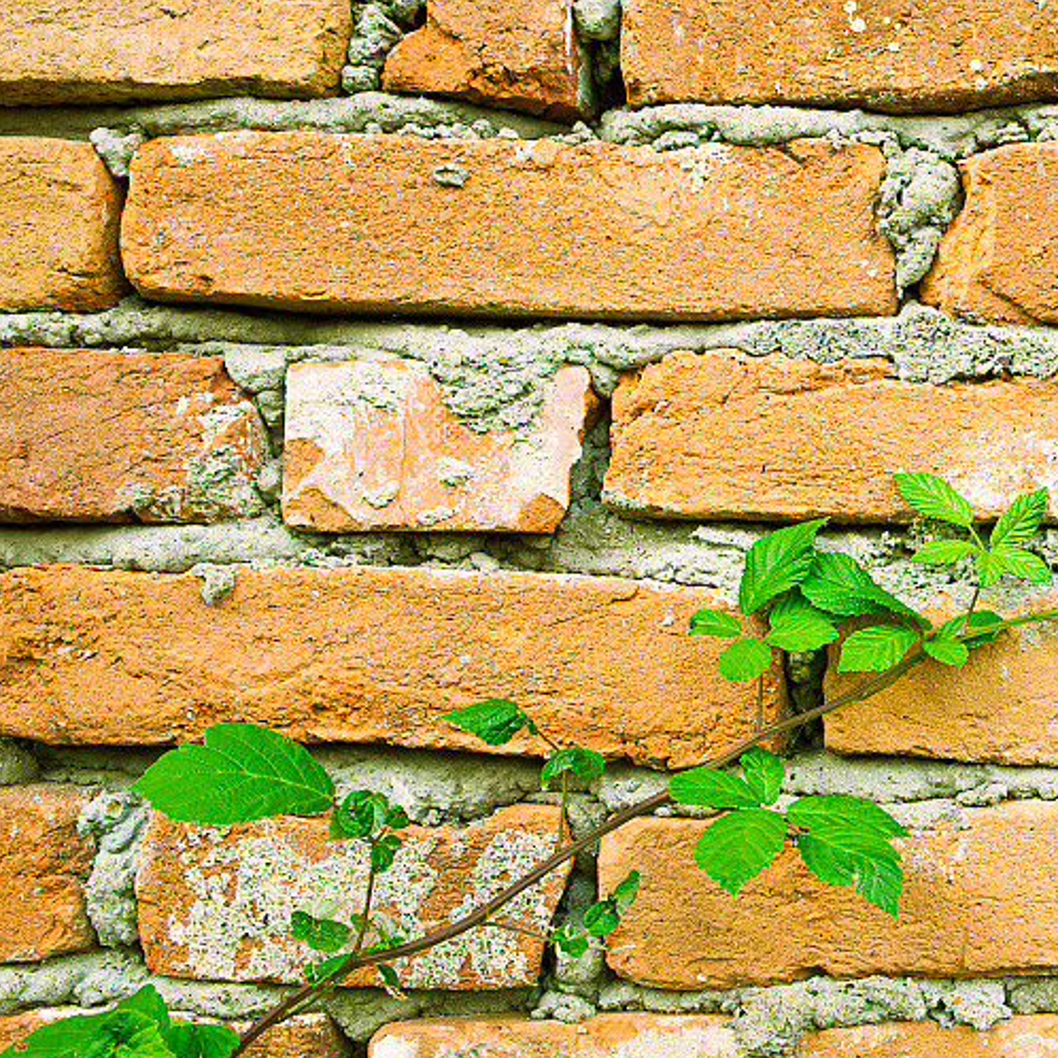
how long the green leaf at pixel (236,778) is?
5.5 cm.

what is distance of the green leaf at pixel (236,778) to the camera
45.9 cm.

